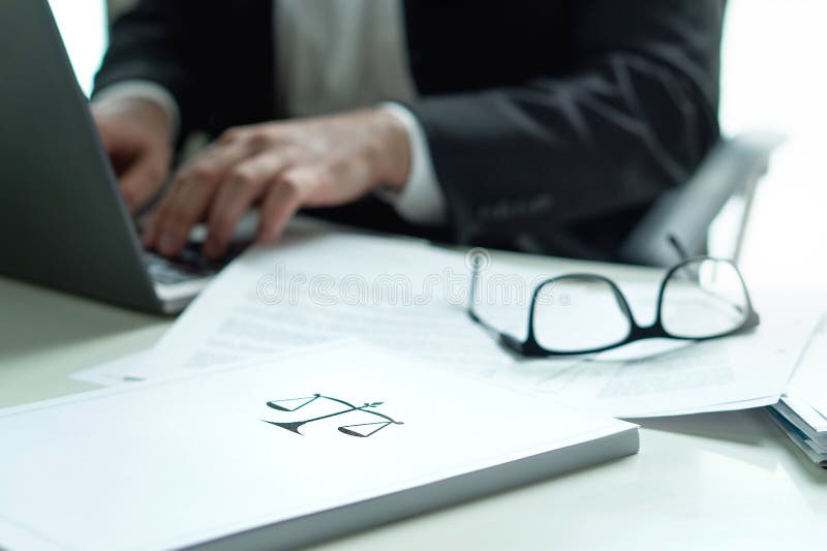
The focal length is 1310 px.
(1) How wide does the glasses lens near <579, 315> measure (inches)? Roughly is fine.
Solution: 2 in
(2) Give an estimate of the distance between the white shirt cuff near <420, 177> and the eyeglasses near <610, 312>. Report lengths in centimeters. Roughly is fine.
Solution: 24 cm
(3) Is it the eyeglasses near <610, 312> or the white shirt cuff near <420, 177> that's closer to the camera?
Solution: The eyeglasses
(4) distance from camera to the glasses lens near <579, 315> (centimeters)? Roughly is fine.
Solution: 67 cm
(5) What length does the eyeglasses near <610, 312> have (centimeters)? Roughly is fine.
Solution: 14 cm
